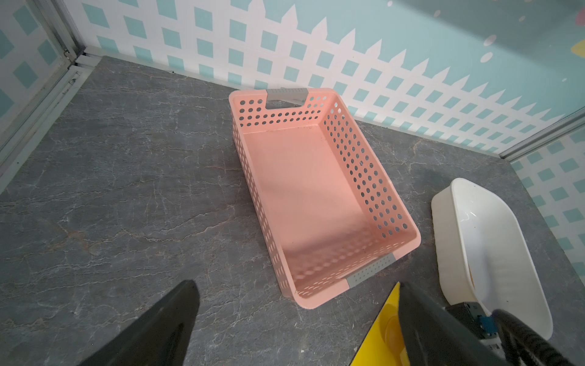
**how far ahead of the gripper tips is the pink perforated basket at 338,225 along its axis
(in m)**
0.220

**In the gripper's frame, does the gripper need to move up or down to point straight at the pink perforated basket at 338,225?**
down

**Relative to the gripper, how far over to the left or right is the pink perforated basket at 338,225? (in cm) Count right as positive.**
+7.6

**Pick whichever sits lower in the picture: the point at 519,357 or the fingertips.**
the point at 519,357

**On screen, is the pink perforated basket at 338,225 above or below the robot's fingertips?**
above

